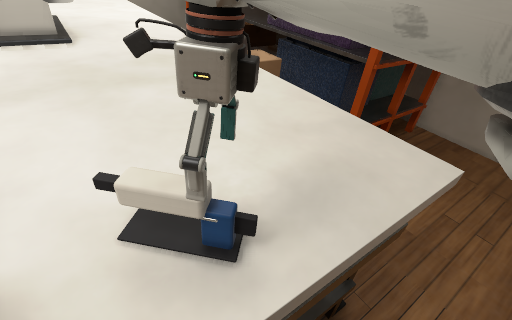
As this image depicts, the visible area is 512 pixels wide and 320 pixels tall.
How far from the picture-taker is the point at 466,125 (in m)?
2.601

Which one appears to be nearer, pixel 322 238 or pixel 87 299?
pixel 87 299

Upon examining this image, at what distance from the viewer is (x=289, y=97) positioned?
3.500ft

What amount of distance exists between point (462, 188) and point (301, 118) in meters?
1.925

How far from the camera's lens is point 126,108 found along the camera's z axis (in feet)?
2.833

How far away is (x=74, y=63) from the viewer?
1156mm

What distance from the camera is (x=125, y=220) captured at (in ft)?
1.641

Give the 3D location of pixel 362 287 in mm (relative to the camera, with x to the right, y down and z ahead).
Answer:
(538, 644, 1349)

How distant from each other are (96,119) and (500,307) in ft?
6.458

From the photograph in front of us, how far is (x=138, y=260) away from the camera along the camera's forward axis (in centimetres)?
43.7

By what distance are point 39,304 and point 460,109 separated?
327.6cm

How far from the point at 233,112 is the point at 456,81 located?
2980mm

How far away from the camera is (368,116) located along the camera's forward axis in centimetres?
225.8

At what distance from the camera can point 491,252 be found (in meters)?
1.609

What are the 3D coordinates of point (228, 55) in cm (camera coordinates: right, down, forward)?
(-2.7, -10.3, 26.3)

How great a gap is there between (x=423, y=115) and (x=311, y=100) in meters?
2.438

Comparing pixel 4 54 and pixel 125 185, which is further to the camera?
pixel 4 54

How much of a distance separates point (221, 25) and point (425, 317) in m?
1.560

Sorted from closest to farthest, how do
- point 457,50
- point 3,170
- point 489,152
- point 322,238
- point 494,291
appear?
point 457,50
point 322,238
point 3,170
point 494,291
point 489,152

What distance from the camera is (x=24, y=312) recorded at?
36.0 centimetres

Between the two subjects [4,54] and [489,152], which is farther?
[489,152]

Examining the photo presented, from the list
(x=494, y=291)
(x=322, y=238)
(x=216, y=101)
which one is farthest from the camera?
(x=494, y=291)

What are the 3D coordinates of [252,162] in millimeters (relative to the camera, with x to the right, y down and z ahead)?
(-9, 6, 687)
